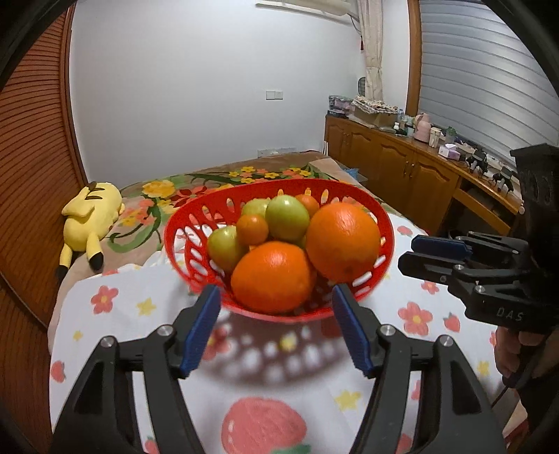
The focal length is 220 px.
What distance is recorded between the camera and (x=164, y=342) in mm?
66

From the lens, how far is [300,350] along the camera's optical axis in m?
0.206

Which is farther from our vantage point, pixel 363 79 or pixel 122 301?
pixel 363 79

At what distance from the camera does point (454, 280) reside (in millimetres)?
104

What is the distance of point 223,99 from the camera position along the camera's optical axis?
1633 millimetres

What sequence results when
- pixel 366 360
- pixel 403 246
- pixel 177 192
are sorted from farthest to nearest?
pixel 177 192, pixel 403 246, pixel 366 360

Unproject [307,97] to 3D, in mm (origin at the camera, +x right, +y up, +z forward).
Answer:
(313, 1380, 1878)

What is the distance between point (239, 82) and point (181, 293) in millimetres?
1965

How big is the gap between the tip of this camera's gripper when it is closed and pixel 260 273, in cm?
7.3

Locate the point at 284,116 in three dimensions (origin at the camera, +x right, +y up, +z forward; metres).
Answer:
(0.075, 1.165, 1.942)

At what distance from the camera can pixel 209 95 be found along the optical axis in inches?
61.51

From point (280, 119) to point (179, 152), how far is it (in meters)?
1.044

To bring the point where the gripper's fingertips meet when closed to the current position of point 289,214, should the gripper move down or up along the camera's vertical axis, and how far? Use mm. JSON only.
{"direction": "up", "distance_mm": 54}

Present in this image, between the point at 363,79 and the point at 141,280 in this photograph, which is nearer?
the point at 141,280

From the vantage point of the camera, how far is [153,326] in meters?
0.215

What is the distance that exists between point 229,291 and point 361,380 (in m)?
0.181

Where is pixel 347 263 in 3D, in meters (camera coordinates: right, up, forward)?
(0.063, -0.028, 0.184)

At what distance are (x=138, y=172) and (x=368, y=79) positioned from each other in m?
2.425

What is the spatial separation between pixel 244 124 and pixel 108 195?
1.470m

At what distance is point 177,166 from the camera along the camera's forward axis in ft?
6.082

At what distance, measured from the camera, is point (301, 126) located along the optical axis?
2.067 m

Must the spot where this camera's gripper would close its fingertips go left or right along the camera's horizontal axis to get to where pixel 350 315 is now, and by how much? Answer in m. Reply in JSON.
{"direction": "right", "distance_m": 0.033}

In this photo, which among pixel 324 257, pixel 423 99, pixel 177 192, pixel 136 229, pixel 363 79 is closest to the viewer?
pixel 324 257

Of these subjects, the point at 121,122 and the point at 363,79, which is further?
the point at 363,79

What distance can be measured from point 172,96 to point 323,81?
149.6 centimetres

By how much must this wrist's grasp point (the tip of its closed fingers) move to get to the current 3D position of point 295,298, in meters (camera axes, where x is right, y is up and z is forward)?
(0.018, -0.030, 0.071)

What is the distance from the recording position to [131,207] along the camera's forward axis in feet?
2.950
